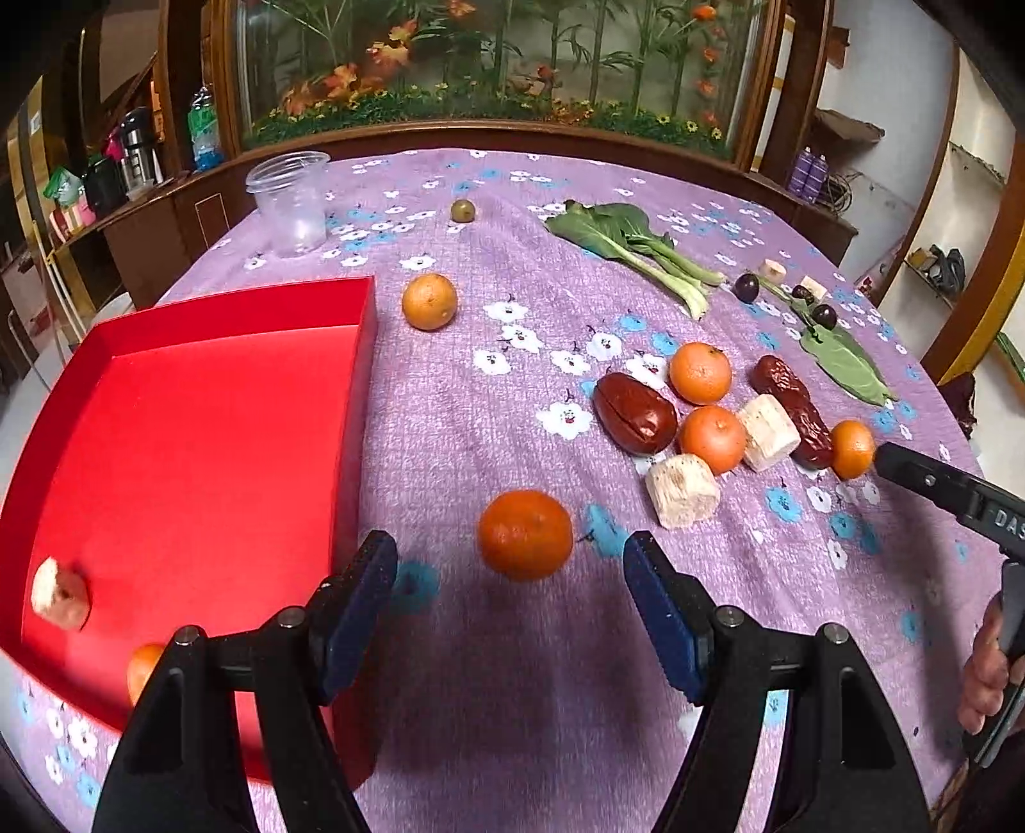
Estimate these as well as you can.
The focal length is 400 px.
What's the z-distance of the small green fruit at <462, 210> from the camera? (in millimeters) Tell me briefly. About 328 mm from the camera.
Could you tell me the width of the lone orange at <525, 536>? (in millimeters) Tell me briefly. About 34 mm, judging by the image.
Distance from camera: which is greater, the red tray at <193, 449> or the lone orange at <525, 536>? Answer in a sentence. The red tray is the farther one.
